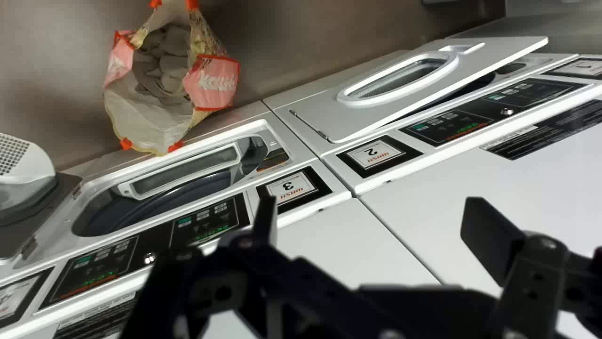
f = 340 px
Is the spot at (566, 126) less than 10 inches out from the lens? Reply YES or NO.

NO.

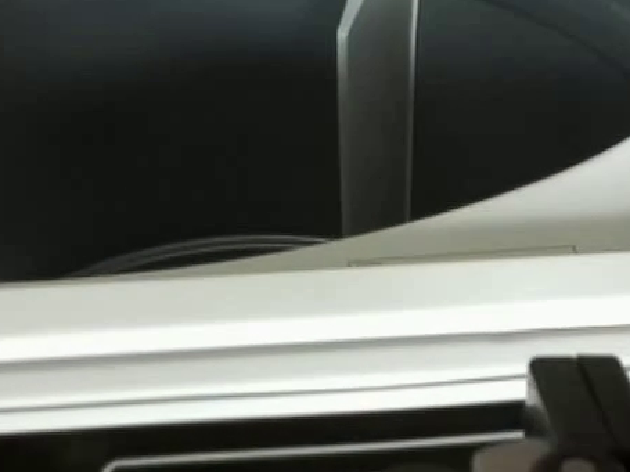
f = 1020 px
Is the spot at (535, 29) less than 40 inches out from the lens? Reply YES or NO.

YES.

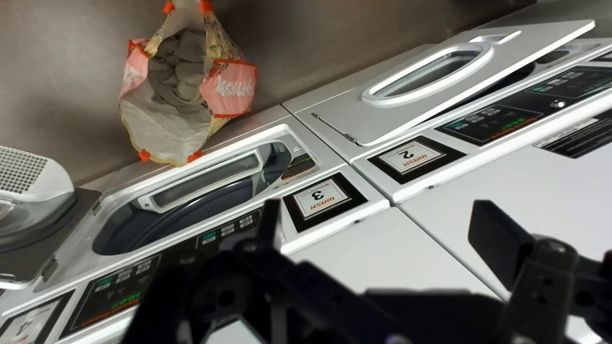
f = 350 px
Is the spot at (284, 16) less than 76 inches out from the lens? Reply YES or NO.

YES.

